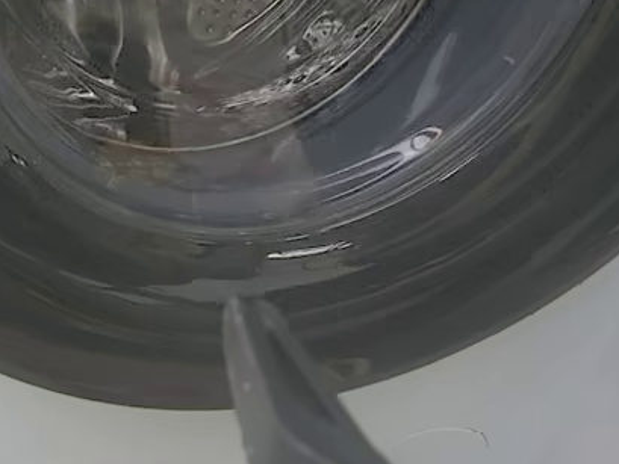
Operator: Tell me if point (164, 271) is nearer to the camera than 11 inches.
Robot: No.
Operator: Tell me if point (100, 59) is nearer to the camera than 6.2 inches.
Robot: No.
Operator: Tell me if point (49, 408) is nearer to the camera than 9 inches.
Robot: No.
Operator: Tell me if point (120, 142) is nearer to the camera than 30 inches.
Robot: Yes.
Operator: Tell me if point (598, 346) is nearer to the camera than 11 inches.
Robot: No.
Operator: Tell me if point (589, 121) is nearer to the camera than 7.5 inches.
Robot: No.
